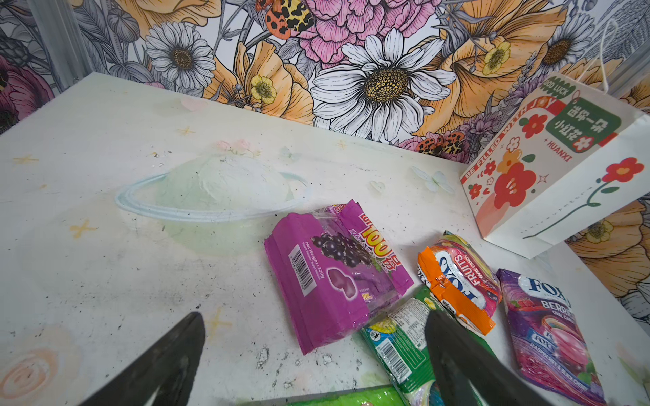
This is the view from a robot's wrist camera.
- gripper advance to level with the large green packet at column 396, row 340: 101 millimeters
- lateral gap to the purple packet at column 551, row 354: Right by 312 millimeters
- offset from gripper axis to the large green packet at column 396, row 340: Right by 93 millimeters; down by 168 millimeters
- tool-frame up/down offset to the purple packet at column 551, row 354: Down by 221 millimeters
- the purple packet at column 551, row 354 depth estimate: 300 millimeters
